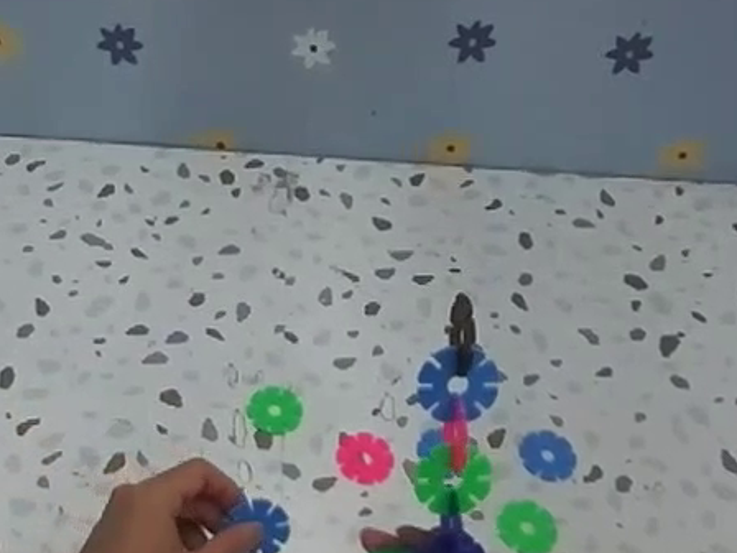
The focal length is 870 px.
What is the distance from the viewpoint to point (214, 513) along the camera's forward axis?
48.5cm

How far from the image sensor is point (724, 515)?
662 mm

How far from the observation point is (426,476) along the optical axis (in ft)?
1.512

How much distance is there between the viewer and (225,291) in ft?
2.341

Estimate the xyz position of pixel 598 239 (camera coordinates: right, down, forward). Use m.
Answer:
(0.201, -0.031, 0.824)

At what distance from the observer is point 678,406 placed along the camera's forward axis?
0.720m

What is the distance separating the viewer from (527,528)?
62.6cm

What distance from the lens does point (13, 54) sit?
28.92 inches

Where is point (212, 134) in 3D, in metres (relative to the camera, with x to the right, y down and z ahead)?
(-0.146, -0.132, 0.810)

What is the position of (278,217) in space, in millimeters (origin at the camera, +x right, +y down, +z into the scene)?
(-81, -53, 777)

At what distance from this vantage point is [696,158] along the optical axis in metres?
0.876

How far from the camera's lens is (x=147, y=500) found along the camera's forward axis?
444mm
